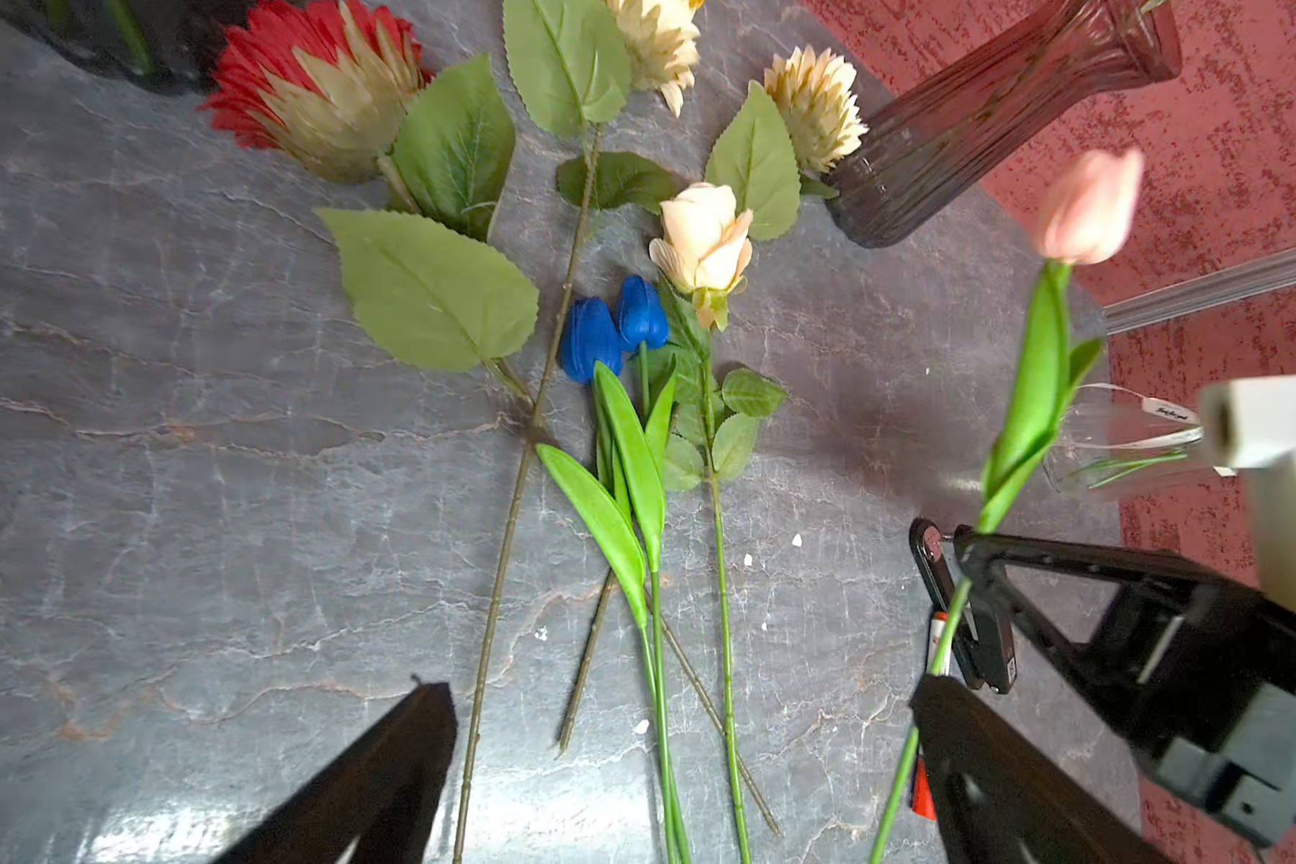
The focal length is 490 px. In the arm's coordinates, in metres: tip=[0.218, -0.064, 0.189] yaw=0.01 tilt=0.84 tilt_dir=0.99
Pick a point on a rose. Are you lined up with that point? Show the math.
Rose: at (703, 253)
Where the gripper would land, going straight down: (500, 604)
Offset right in the image ≈ 0.098 m
Offset up in the image ≈ 0.188 m
Image right, in the arm's axes = (cos(yaw), sin(yaw)) = (cos(0.01), sin(0.01)) = (1.000, 0.010)
Image up, in the arm's axes = (-sin(yaw), cos(yaw)) = (-0.010, 1.000)
Move = offset right * image right + offset up * image up = 0.098 * (1.000, 0.010) + 0.188 * (-0.010, 1.000) = (0.096, 0.189) m
Target = tip + move = (0.218, -0.064) + (0.096, 0.189) = (0.314, 0.125) m
Length of the move = sqrt(0.096^2 + 0.189^2) = 0.212 m
Lined up (within 0.02 m)? 0.212 >= 0.02, so no
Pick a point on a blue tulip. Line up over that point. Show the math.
Blue tulip: at (641, 307)
Where the gripper would land, going straight down: (500, 604)
Offset right in the image ≈ 0.064 m
Offset up in the image ≈ 0.152 m
Image right, in the arm's axes = (cos(yaw), sin(yaw)) = (cos(0.01), sin(0.01)) = (1.000, 0.010)
Image up, in the arm's axes = (-sin(yaw), cos(yaw)) = (-0.010, 1.000)
Move = offset right * image right + offset up * image up = 0.064 * (1.000, 0.010) + 0.152 * (-0.010, 1.000) = (0.062, 0.153) m
Target = tip + move = (0.218, -0.064) + (0.062, 0.153) = (0.280, 0.089) m
Length of the move = sqrt(0.062^2 + 0.153^2) = 0.165 m
Already lined up (within 0.02 m)? 0.165 >= 0.02, so no
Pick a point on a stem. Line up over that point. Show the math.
Stem: at (592, 154)
Where the gripper would land, going straight down: (500, 604)
Offset right in the image ≈ 0.038 m
Offset up in the image ≈ 0.252 m
Image right, in the arm's axes = (cos(yaw), sin(yaw)) = (cos(0.01), sin(0.01)) = (1.000, 0.010)
Image up, in the arm's axes = (-sin(yaw), cos(yaw)) = (-0.010, 1.000)
Move = offset right * image right + offset up * image up = 0.038 * (1.000, 0.010) + 0.252 * (-0.010, 1.000) = (0.035, 0.252) m
Target = tip + move = (0.218, -0.064) + (0.035, 0.252) = (0.253, 0.188) m
Length of the move = sqrt(0.035^2 + 0.252^2) = 0.254 m
Already lined up (within 0.02 m)? 0.254 >= 0.02, so no
